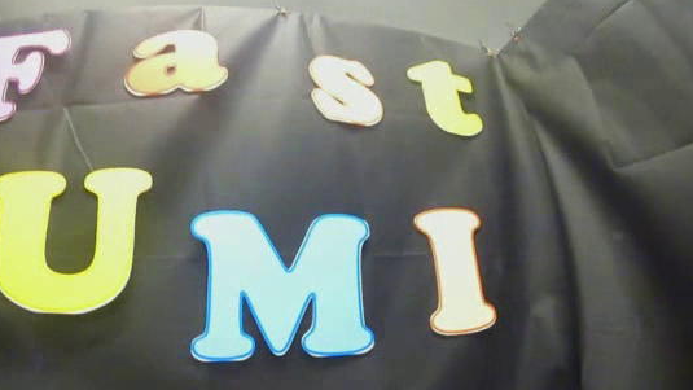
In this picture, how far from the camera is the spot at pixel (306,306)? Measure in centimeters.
Roughly 72.4 cm.

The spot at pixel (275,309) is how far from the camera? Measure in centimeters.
Maybe 69.5 cm.

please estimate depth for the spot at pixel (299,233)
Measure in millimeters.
Roughly 781 mm.

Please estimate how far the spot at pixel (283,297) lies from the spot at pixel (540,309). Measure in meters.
About 0.615 m.

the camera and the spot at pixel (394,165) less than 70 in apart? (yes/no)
yes

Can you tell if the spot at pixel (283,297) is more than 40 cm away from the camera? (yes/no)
yes

